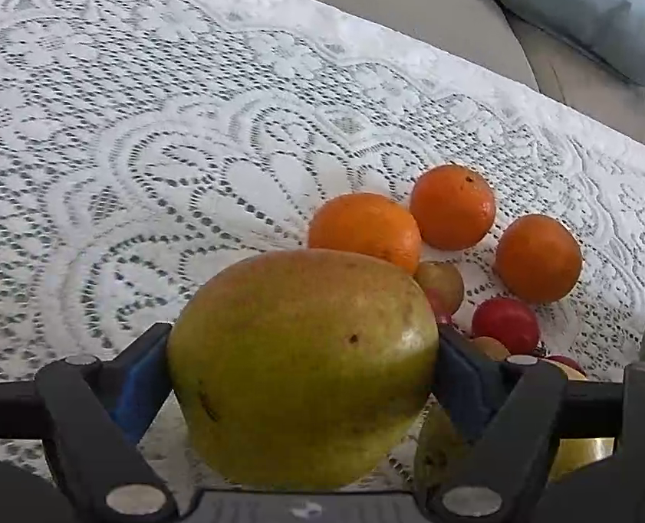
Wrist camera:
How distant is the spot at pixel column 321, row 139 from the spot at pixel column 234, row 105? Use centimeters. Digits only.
5.1

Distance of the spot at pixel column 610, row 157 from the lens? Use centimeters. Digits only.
48.1

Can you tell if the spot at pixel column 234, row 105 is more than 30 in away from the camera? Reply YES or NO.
NO

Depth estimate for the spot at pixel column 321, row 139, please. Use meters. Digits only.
0.306

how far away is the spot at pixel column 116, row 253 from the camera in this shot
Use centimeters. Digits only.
20.6

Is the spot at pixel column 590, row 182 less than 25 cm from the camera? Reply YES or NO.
NO

